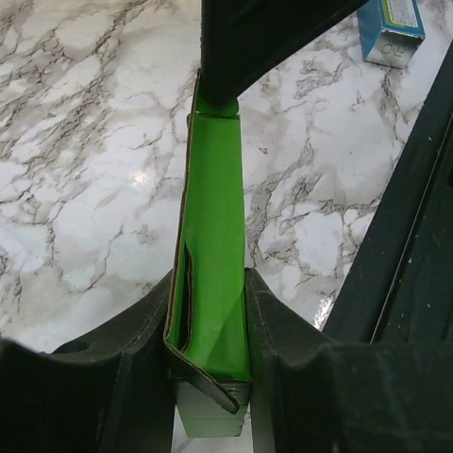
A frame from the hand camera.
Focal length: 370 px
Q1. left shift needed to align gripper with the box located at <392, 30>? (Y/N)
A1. N

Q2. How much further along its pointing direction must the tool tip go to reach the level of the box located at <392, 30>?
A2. around 32.2 cm

